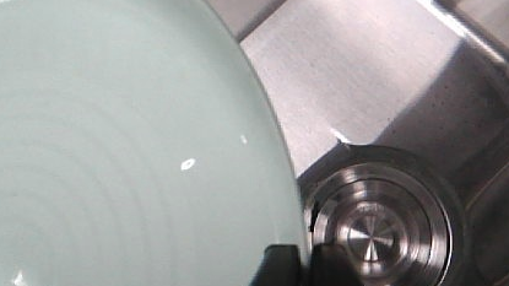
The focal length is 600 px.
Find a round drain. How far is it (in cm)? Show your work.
Location: (383, 209)
Endpoints: (333, 172), (444, 277)
Size in the image = sqrt((444 - 333)**2 + (277 - 172)**2) = 153 px
Real size ~ 10.5 cm
Distance = focal length * real size / size in the image = 600 * 10.5 / 153 = 41.2 cm
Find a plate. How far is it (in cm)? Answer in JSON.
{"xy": [107, 188], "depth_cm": 15.7}
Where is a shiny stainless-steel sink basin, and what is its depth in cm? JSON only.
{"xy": [459, 16], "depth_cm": 45.8}
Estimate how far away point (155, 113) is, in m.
0.156
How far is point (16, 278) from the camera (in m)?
0.161
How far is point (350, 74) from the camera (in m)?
0.462
